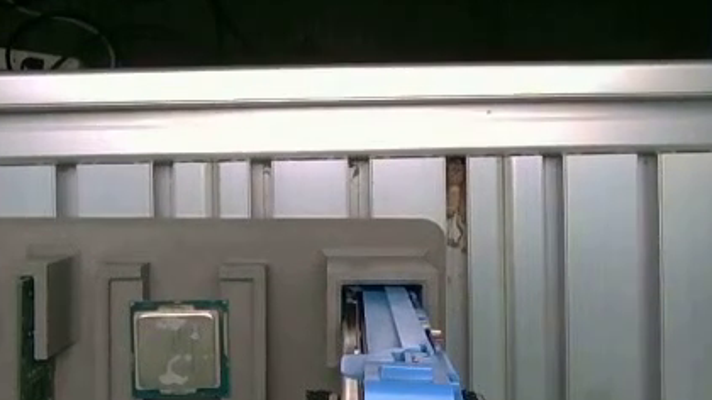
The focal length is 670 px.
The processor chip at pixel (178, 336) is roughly 3.5 centimeters across.
